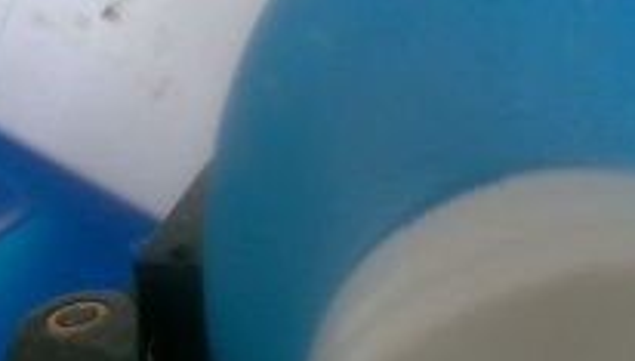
- Farther one, the bottle at x=507, y=155 or the spot at x=127, y=112? Answer in JSON.
- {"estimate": "spot at x=127, y=112"}
- I want to know how far the spot at x=152, y=57 is from the camera. (Unit: cm) Roughly is fine. Answer in JSON.
- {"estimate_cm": 33}
- What distance is the spot at x=596, y=97 from the camera at in cm? Roughly is fine. Answer in JSON.
- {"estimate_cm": 8}
